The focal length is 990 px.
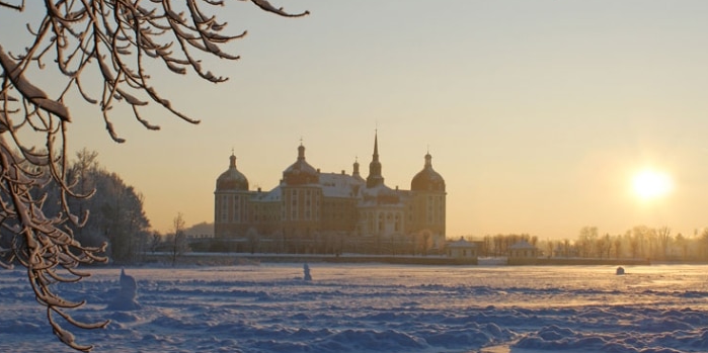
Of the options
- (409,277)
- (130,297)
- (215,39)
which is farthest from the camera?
(409,277)

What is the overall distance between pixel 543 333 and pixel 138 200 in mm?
52812

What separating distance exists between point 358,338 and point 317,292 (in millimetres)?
13447

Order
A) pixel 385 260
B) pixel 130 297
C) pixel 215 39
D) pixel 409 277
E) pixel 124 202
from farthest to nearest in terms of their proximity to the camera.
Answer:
pixel 385 260
pixel 124 202
pixel 409 277
pixel 130 297
pixel 215 39

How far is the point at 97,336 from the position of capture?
1559 cm

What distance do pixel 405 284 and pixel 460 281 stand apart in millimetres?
3954

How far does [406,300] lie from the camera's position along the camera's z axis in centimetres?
2517

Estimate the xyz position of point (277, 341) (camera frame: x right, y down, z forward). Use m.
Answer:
(-1.15, 2.48, 14.93)

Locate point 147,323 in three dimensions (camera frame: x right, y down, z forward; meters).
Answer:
(-3.68, 2.62, 17.88)

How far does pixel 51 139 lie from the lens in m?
4.90

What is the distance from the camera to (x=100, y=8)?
528 centimetres

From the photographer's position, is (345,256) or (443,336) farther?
(345,256)

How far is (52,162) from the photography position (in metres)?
4.67

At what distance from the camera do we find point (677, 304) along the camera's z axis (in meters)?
24.3

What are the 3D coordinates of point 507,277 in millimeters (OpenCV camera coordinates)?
(6827, 4494, 43714)

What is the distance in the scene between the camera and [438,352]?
14.2 metres

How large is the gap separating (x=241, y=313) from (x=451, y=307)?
4904mm

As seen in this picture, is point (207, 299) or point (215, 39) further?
point (207, 299)

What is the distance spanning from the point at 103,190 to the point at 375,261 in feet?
75.0

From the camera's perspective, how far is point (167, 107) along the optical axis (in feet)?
15.8

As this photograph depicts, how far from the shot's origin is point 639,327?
57.8 ft

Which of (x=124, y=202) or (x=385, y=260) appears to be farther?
(x=385, y=260)

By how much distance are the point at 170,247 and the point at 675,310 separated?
2469 inches
